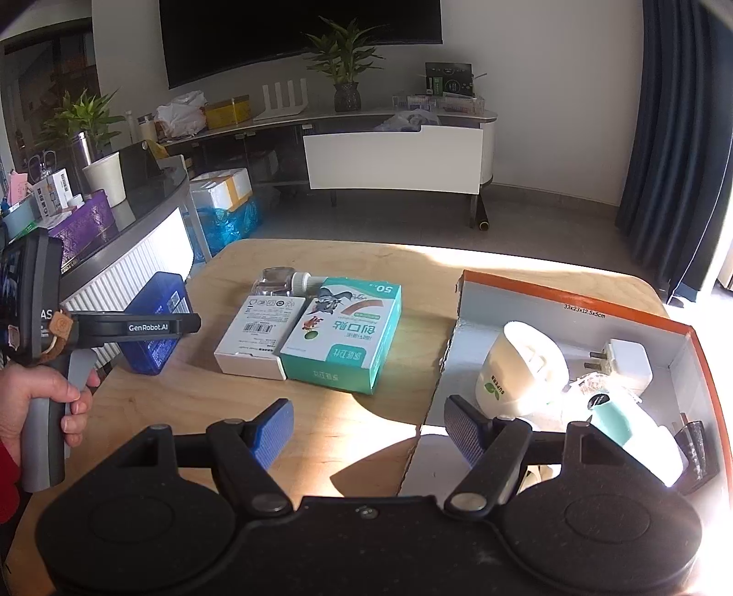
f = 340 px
I'd like the distance from the camera to the spot at pixel (483, 61). Use cm. Leave out the unit.
102.2
How far is it from the spot at pixel (620, 132) over to the spot at pixel (483, 61) in cm? Leave out the unit.
68.1
What is the distance between the camera and the spot at pixel (620, 132) in cm? Leave out the unit.
101.1
How much distance separates the camera from the spot at pixel (142, 242) in cm? Leave out the unit.
50.3
From the spot at pixel (142, 242), how far is the spot at pixel (264, 128) in cm? Leave out the unit.
85.3
